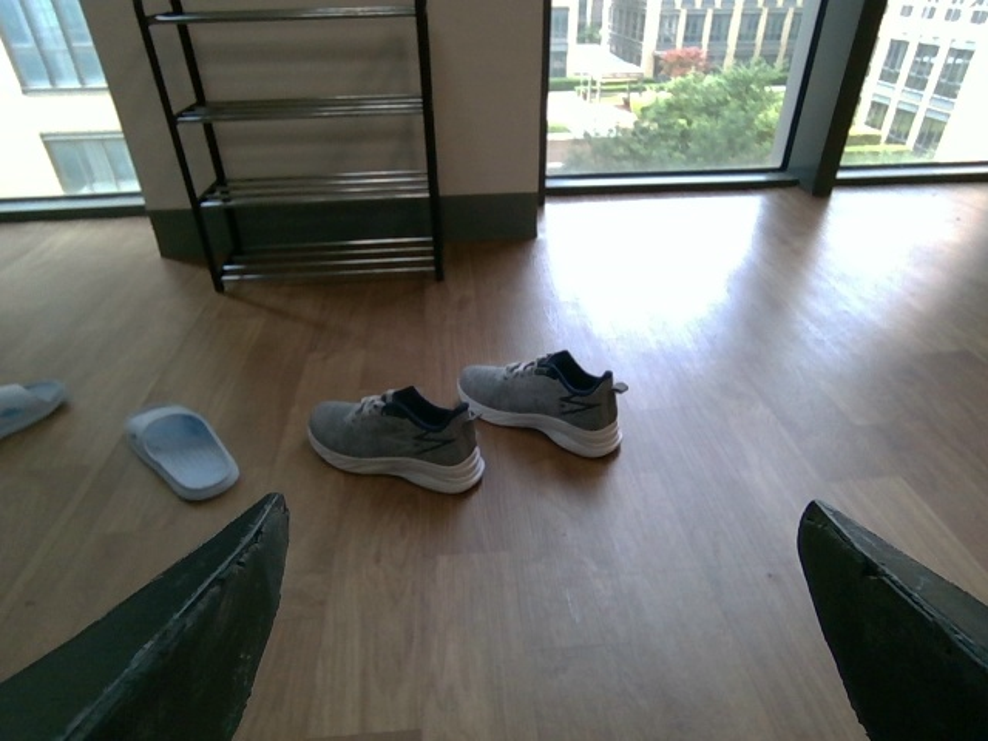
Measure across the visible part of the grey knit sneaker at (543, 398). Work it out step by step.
Actual span ≈ 11.1 cm
Edge pixels: (533, 426), (561, 351)
Span in the image = √((561 - 533)² + (426 - 351)²) = 80 px
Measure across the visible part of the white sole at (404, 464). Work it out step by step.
Actual span ≈ 21.1 cm
Edge pixels: (320, 456), (482, 473)
Span in the image = √((482 - 320)² + (473 - 456)²) = 163 px
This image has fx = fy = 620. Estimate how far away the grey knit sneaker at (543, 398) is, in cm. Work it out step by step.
Depth = focal length · actual span / span in the image = 620 · 11.1 / 80 = 86.0 cm
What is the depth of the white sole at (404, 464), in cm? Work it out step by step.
Depth = focal length · actual span / span in the image = 620 · 21.1 / 163 = 80.3 cm
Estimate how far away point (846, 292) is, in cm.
128.5
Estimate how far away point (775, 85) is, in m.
1.767
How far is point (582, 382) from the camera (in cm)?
83.6
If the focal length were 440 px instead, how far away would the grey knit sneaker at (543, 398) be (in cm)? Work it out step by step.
Depth = focal length · actual span / span in the image = 440 · 11.1 / 80 = 61.0 cm
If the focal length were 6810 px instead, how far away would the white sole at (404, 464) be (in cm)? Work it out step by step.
Depth = focal length · actual span / span in the image = 6810 · 21.1 / 163 = 881.5 cm
